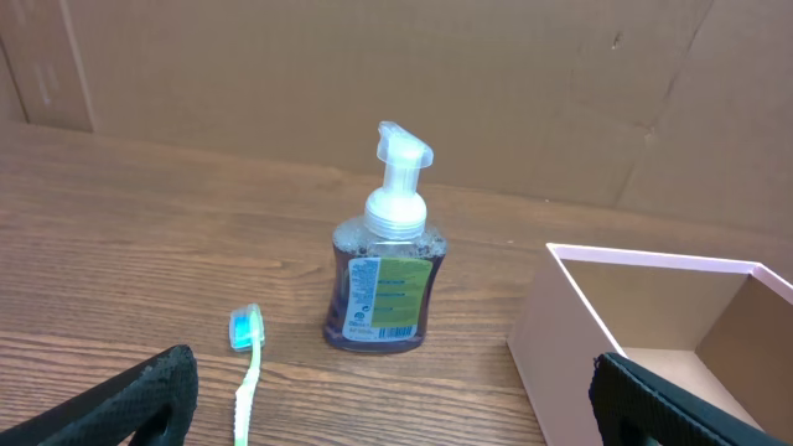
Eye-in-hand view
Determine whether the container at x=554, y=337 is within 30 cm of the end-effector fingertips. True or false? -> true
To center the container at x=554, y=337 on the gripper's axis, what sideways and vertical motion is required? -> 10.6 cm to the right, 11.7 cm down
